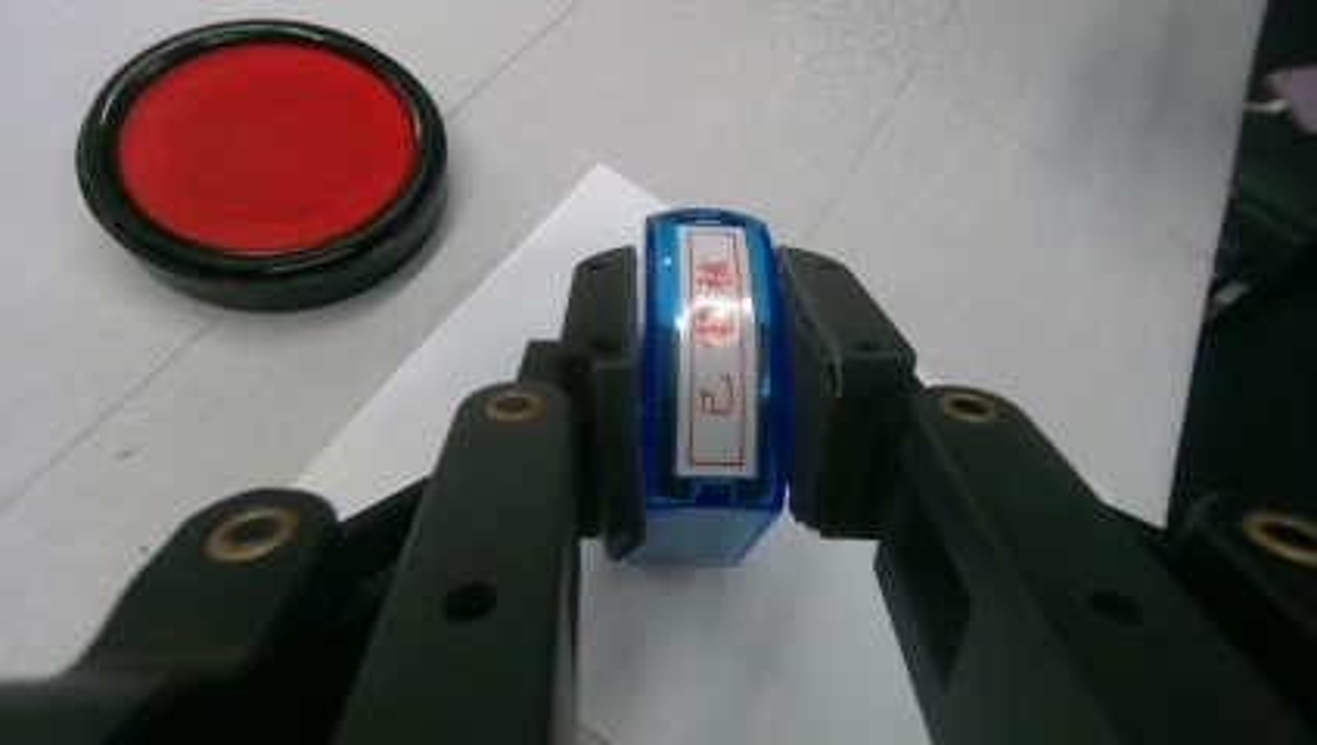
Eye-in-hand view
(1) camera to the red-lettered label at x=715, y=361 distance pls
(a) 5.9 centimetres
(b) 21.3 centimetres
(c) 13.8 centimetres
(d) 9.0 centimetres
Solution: d
